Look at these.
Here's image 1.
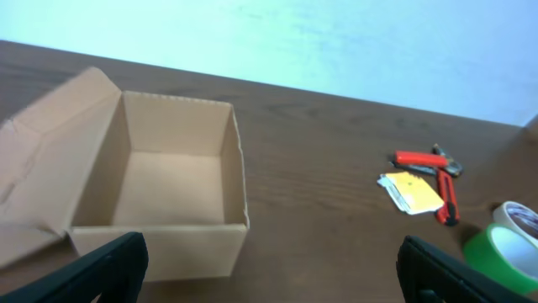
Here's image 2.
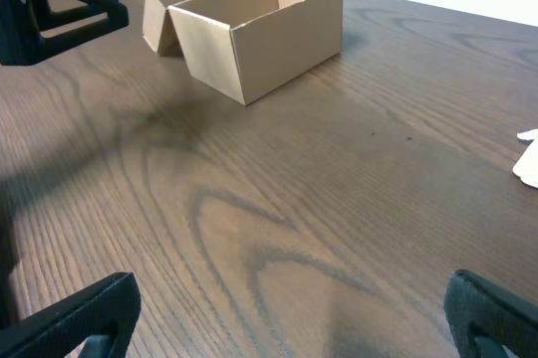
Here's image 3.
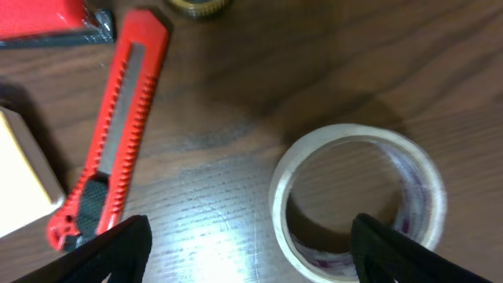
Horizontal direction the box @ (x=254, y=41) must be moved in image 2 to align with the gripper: right.
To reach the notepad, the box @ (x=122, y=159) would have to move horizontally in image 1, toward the right.
